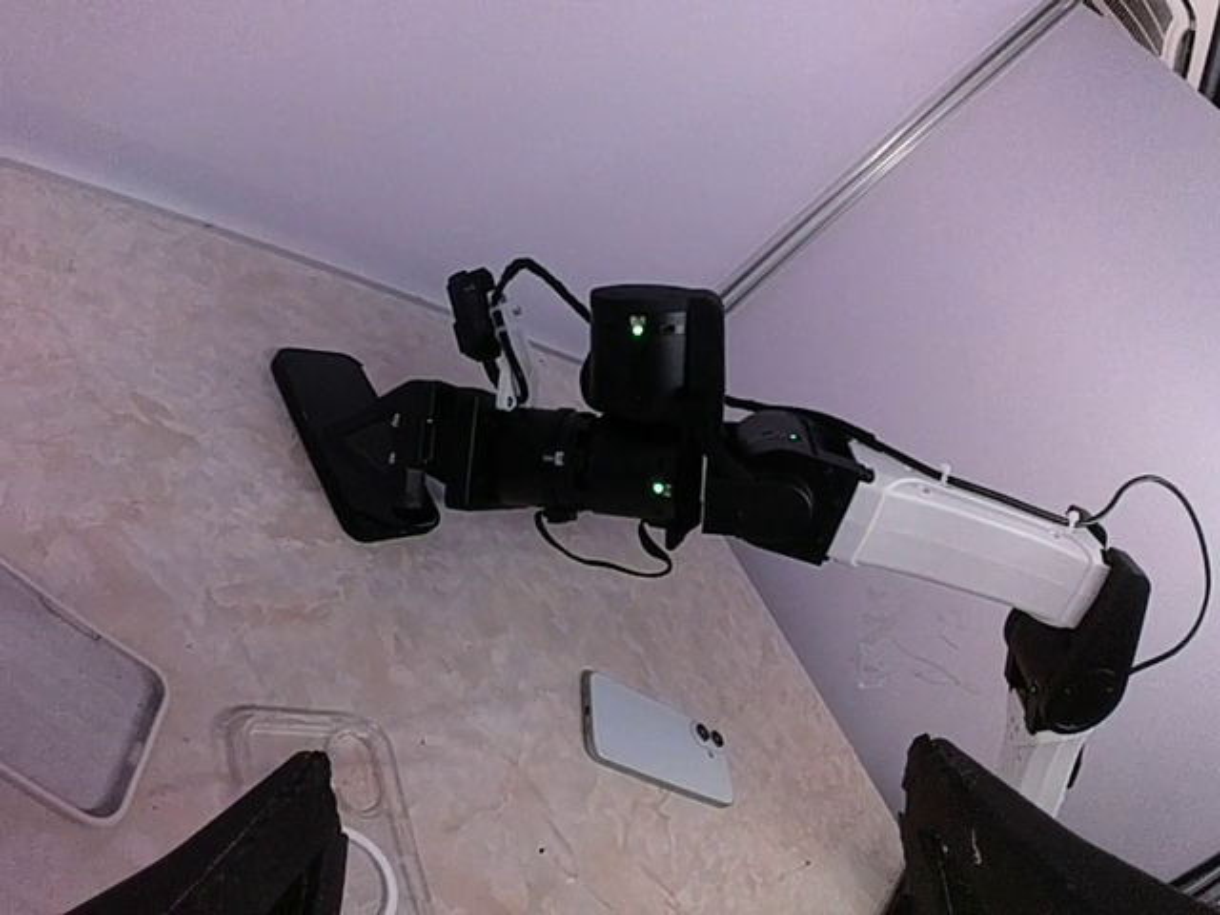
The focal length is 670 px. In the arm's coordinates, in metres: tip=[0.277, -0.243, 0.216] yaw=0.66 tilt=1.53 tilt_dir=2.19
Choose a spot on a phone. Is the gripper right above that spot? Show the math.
Phone: at (637, 734)
Going straight down, the gripper lands: below the image
Error right in the image ≈ 0.212 m
Error up in the image ≈ 0.231 m
Image right, in the arm's axes = (cos(yaw), sin(yaw)) = (cos(0.66), sin(0.66)) = (0.790, 0.613)
Image up, in the arm's axes = (-sin(yaw), cos(yaw)) = (-0.613, 0.790)
Move = error right × image right + error up × image up = 0.212 × (0.790, 0.613) + 0.231 × (-0.613, 0.790) = (0.026, 0.312) m
Target = tip + move = (0.277, -0.243) + (0.026, 0.312) = (0.303, 0.069) m
Length of the move = √(0.026² + 0.312²) = 0.313 m
Lined up (within 0.02 m)? 0.313 ≥ 0.02, so no
